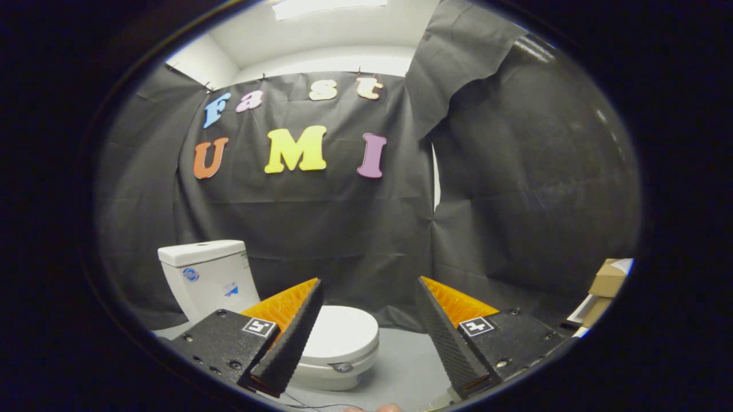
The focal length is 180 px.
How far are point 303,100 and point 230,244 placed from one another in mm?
1158

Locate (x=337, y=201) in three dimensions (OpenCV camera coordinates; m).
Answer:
(-0.215, -0.054, 1.131)

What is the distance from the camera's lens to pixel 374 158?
1.113m

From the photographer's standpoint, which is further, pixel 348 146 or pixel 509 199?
pixel 348 146

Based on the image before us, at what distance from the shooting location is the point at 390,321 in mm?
1060

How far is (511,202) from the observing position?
0.492 metres

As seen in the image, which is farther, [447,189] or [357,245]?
[357,245]

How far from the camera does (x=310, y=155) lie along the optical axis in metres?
1.054

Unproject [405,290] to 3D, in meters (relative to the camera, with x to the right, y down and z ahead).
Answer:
(0.226, 0.622, 1.101)

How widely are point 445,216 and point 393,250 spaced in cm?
44.1

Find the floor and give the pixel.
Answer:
(401, 366)

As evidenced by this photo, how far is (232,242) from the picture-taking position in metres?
0.562

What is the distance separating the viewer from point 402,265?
1.138 m

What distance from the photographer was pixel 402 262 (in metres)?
1.137

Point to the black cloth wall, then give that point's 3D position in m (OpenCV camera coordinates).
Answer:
(320, 229), at (-0.317, 0.146, 1.121)

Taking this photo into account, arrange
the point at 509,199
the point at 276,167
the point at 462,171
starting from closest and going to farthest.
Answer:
the point at 509,199, the point at 462,171, the point at 276,167

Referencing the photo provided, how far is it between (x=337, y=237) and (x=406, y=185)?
0.572 m

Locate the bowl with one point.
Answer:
(326, 375)

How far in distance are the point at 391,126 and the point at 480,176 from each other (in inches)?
30.03

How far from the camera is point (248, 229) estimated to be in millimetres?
1021
